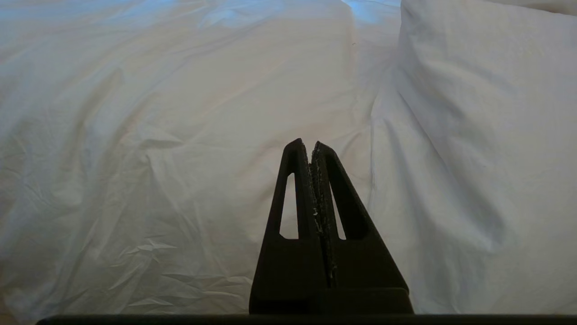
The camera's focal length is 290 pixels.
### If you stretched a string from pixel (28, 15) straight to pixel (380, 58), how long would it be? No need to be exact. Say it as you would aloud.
Sixty-two centimetres

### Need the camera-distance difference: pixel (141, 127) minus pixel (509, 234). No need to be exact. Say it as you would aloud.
Twelve centimetres

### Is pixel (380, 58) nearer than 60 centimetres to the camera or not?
Yep

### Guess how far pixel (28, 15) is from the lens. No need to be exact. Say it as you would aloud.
Fifty-one centimetres

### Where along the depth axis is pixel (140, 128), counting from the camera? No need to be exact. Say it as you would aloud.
Thirty-six centimetres

